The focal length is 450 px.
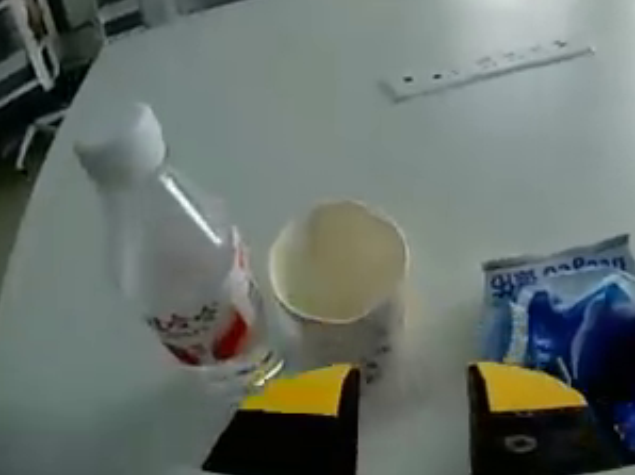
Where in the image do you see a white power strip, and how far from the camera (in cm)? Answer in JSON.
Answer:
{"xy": [484, 64], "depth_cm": 47.8}

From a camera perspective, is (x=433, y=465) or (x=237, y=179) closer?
(x=433, y=465)

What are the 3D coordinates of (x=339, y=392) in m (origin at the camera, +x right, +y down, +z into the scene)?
(0.004, 0.039, 0.107)

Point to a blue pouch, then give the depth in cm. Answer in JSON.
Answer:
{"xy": [563, 301], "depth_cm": 21.8}

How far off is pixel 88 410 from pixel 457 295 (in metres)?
0.260

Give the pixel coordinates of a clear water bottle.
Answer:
(175, 250)

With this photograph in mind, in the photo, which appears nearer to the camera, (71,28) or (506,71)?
(506,71)

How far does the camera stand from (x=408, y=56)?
1.737 ft

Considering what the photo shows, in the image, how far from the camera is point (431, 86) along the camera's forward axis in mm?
460

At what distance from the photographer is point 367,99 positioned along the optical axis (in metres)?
0.468

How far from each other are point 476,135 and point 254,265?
22.9cm

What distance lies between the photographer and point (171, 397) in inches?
10.33

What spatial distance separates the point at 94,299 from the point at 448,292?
27.1cm

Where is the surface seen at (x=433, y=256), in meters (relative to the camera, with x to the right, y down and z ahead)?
(0.078, 0.014, 0.299)

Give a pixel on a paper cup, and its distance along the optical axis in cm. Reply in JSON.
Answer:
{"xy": [339, 280], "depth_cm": 23.3}

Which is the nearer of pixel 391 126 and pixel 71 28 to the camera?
pixel 391 126

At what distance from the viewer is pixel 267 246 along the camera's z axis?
340 millimetres

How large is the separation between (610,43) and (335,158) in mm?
435

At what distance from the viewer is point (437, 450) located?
0.209 metres

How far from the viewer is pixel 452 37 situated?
1.821 feet

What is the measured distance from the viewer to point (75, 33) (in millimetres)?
3634
